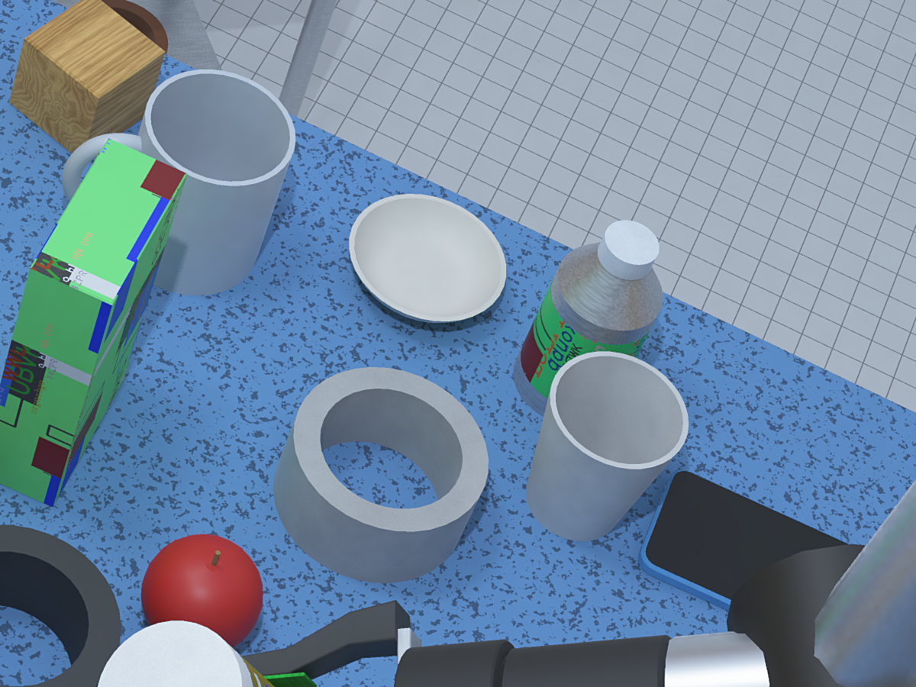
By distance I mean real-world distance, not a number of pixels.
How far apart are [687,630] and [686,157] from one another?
1.521 m

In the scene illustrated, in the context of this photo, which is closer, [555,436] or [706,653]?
[706,653]

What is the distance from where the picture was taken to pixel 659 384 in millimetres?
1655

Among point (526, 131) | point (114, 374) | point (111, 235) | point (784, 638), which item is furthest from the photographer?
point (526, 131)

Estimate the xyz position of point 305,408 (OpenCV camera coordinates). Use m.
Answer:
(-0.079, 0.033, 1.623)

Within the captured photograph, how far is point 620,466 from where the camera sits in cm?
160.9

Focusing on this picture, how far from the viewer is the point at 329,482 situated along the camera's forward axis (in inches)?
62.92

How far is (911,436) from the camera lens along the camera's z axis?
178.9cm

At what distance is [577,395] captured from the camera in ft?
5.470

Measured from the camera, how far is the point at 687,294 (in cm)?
302.9

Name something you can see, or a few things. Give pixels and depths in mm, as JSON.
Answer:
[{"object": "bowl", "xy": [427, 258], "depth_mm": 1768}, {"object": "mug", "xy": [214, 146], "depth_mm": 1732}]

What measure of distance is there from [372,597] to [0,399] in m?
0.220

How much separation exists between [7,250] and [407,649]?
482mm

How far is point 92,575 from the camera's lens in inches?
60.08

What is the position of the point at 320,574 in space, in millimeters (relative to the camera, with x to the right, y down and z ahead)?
(-71, 119, 1621)

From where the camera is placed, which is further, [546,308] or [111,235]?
[546,308]

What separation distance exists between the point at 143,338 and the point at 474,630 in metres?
0.240

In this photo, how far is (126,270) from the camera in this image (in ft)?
4.883
